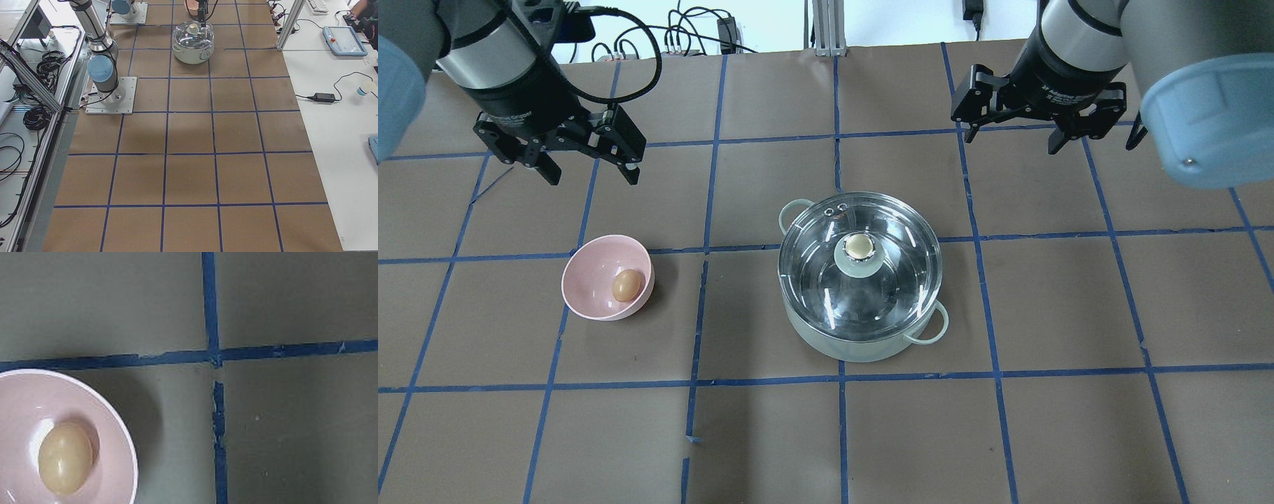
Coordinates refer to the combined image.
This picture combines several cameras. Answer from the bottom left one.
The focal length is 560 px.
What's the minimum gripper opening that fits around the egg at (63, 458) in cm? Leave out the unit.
4.5
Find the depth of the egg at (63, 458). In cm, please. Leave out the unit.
43.7
